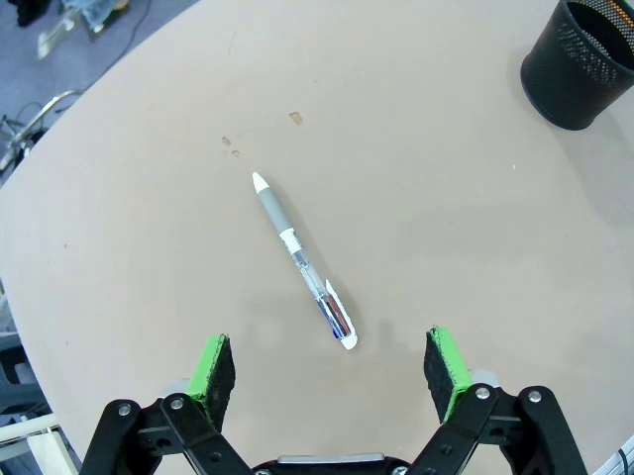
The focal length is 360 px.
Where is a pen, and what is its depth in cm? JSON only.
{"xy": [324, 294], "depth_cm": 23.8}
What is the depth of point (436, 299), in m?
0.233
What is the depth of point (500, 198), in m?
0.234
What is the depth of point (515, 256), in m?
0.228
